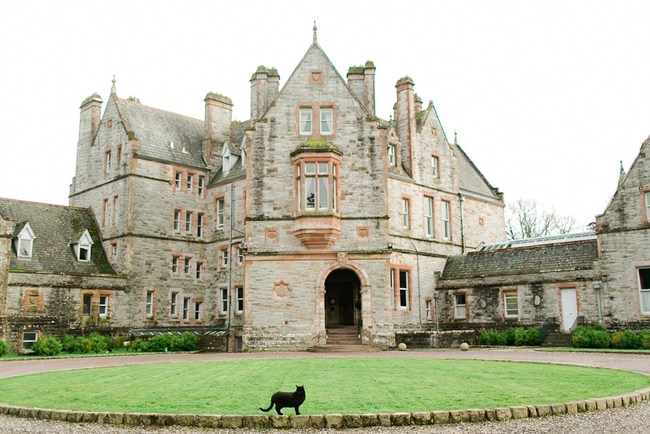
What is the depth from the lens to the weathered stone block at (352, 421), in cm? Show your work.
Edges: (344, 420), (362, 420)
Real span parallel to the image plane ≈ 26.2 cm
Span in pixels = 362 - 344 = 18 px
Focal length ≈ 600 px
Depth = focal length * real span / span in pixels = 600 * 26.2 / 18 = 873.3 cm
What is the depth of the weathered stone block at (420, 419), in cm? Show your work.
Edges: (412, 418), (431, 418)
Real span parallel to the image plane ≈ 30.3 cm
Span in pixels = 431 - 412 = 19 px
Depth = focal length * real span / span in pixels = 600 * 30.3 / 19 = 956.8 cm
